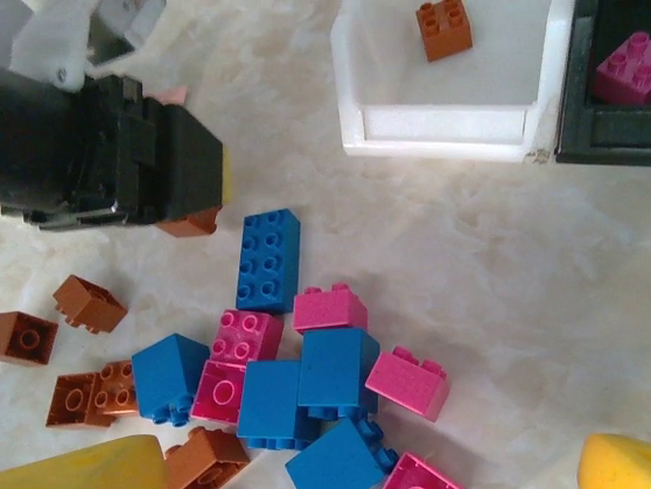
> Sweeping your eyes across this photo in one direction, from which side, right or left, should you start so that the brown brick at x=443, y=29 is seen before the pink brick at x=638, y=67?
Left.
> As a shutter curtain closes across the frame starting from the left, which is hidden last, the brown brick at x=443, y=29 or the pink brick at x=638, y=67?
The pink brick.
